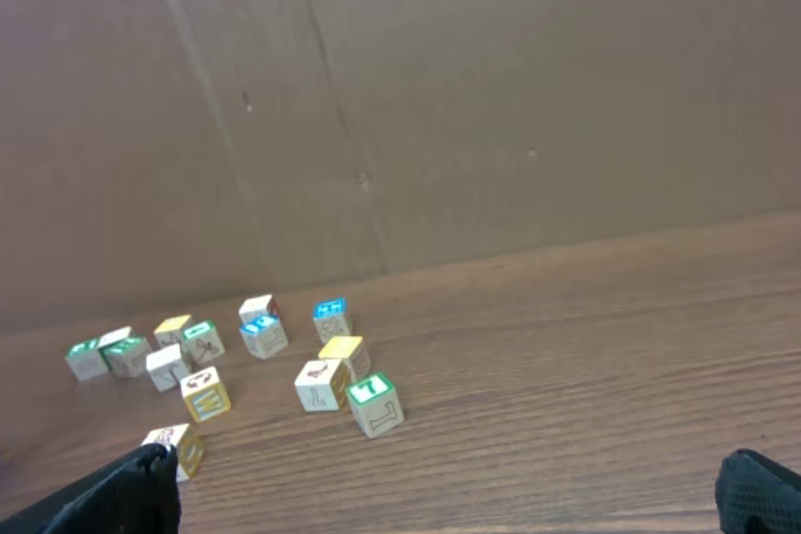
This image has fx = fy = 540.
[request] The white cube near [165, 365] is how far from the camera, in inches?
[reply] ~19.5 inches
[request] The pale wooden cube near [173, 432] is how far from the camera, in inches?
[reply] ~15.4 inches
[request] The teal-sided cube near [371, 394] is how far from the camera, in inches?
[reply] ~15.1 inches
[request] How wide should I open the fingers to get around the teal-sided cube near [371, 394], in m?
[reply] ~0.033 metres
